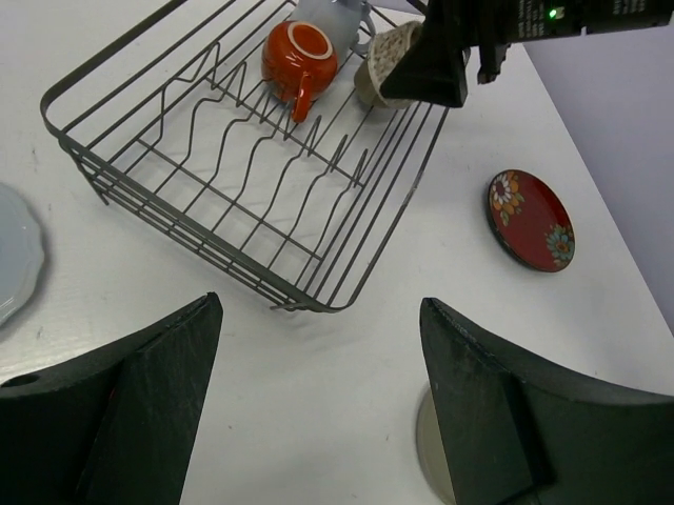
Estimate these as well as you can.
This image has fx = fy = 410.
Query: If I flick the dish rack @ (179, 136) sideways toward whichever left-or-right border of the image is farthest, does it go right or left?
Result: right
Query: If someone said the camera shows the beige cup on the gripper's left, would you disagree or agree?
Result: disagree
